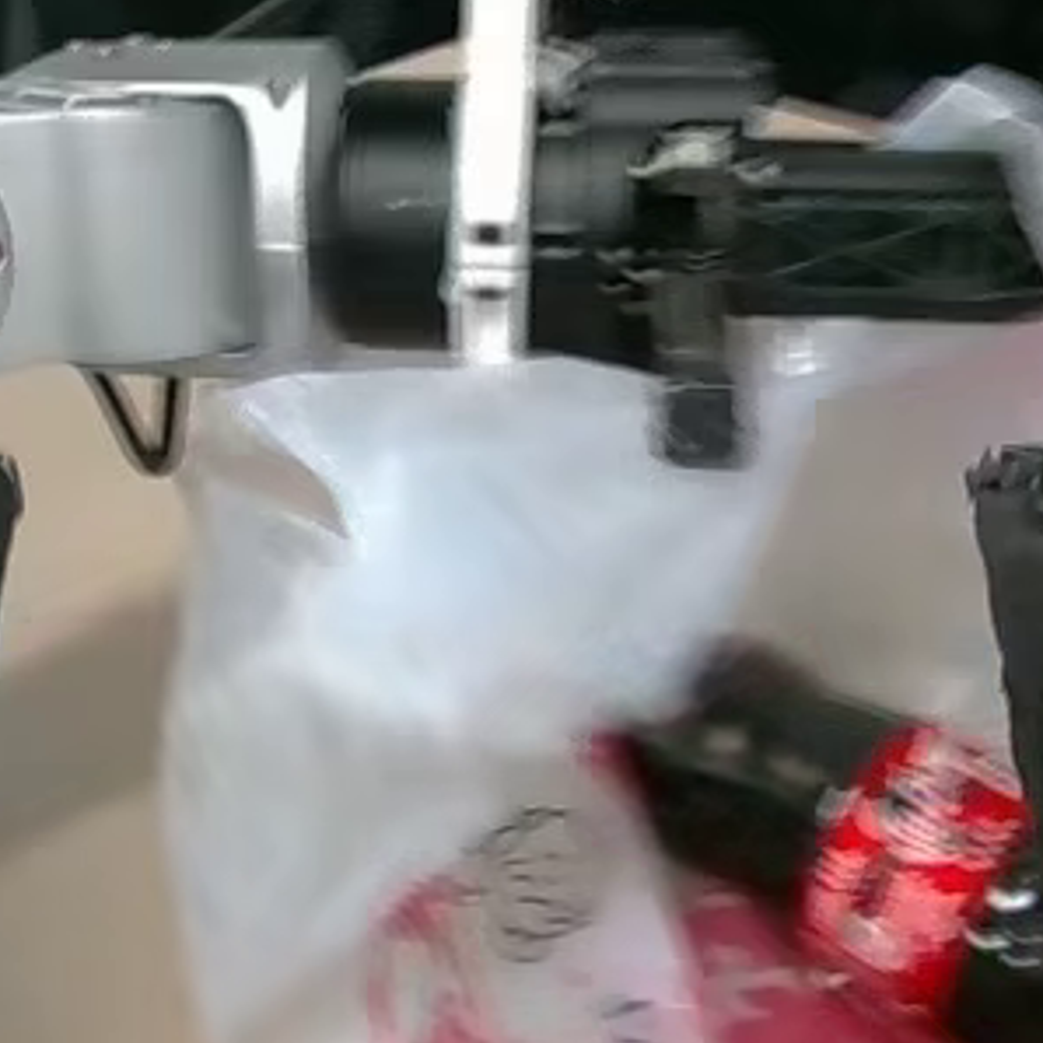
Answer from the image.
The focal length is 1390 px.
- est. length of the red label near (932, 824): 0.051 m
- measured distance the plastic bag near (533, 1023) to the red label near (932, 824): 0.088 m
- viewer distance to the plastic bag near (533, 1023): 0.275 m
